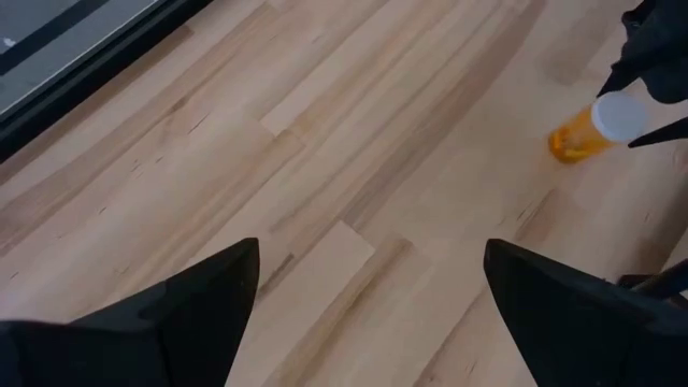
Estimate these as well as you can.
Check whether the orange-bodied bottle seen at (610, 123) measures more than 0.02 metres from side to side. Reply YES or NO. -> YES
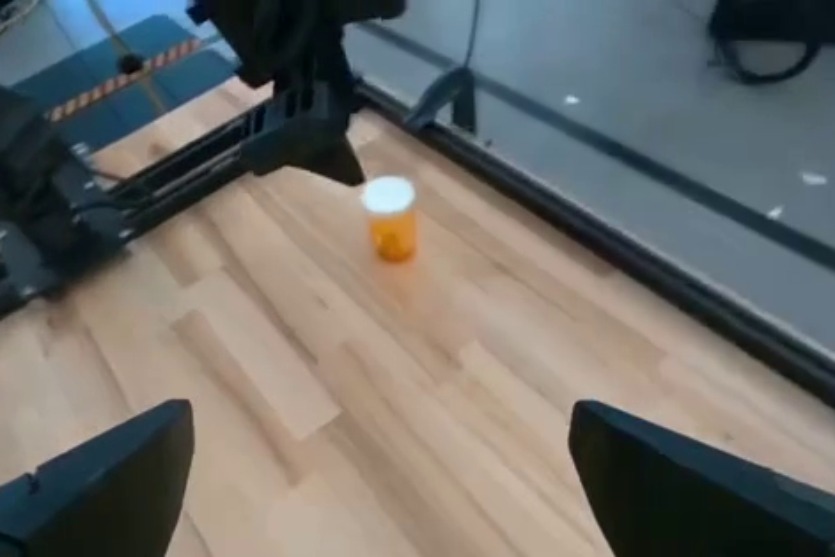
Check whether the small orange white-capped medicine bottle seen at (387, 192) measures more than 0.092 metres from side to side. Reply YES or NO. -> NO
